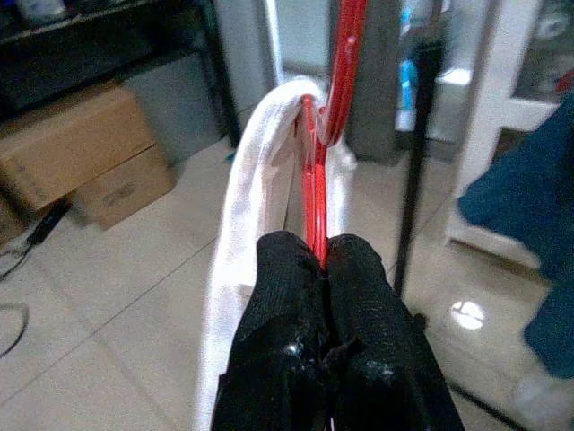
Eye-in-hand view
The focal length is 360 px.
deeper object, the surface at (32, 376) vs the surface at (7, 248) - the surface at (7, 248)
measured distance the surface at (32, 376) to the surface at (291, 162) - 1093 mm
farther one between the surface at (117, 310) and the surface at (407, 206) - the surface at (117, 310)
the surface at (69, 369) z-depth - 915 mm
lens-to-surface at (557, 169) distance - 409 mm
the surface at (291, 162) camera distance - 148 mm
